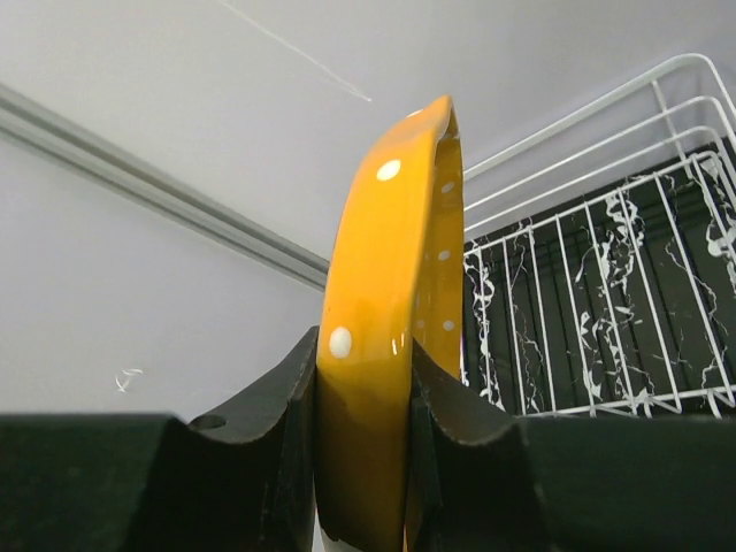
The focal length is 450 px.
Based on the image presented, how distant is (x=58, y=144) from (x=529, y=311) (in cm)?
46.5

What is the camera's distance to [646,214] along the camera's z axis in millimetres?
403

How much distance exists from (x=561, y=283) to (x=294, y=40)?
32.0 cm

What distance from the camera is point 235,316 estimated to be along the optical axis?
0.496 m

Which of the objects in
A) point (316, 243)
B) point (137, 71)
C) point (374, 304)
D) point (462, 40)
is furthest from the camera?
point (316, 243)

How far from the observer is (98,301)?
0.397 metres

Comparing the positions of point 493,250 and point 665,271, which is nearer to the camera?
point 665,271

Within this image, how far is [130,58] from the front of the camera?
337 millimetres

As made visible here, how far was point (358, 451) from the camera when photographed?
9.6 cm

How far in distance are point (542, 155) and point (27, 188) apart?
452 millimetres

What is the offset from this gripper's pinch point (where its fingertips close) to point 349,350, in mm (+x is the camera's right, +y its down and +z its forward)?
(-3, -4, -50)

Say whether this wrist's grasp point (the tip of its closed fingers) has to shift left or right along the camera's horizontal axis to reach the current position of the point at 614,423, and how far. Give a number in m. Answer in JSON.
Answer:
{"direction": "right", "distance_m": 0.021}

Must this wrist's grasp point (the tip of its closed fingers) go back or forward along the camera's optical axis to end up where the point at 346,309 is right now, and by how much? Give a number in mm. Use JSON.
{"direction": "back", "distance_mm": 48}

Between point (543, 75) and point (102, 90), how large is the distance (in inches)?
13.85

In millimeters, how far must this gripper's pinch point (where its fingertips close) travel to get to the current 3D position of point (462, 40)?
261

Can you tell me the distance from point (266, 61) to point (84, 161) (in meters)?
0.204

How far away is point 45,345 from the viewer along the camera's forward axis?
359mm

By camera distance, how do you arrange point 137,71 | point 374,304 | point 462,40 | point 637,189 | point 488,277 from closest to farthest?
point 374,304 < point 462,40 < point 137,71 < point 637,189 < point 488,277

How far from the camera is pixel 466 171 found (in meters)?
0.428

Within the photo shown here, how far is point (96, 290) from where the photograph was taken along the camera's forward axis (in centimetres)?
39.9

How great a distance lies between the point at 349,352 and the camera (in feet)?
0.324

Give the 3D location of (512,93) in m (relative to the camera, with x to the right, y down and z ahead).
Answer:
(0.113, -0.148, 0.353)

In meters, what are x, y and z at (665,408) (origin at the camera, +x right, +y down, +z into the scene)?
(0.225, 0.098, 0.337)

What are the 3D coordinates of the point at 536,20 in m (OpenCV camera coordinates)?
(0.113, -0.176, 0.300)

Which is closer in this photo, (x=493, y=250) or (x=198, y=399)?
(x=198, y=399)

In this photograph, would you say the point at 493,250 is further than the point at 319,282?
No

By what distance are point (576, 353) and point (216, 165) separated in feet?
1.255
